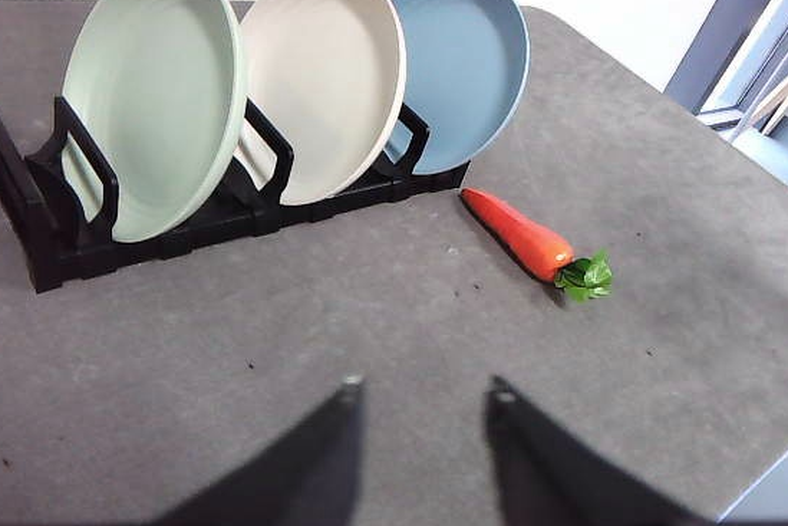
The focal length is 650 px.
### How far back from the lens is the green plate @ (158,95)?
The camera is 0.48m from the green plate.

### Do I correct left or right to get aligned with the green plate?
For the green plate, it's left.

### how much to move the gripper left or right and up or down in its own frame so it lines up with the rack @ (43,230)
You'd move 0.24m to the left and 0.05m down.

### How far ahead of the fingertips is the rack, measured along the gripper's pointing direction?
Approximately 0.28m.

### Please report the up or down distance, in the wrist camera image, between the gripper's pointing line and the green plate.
0.02m up.

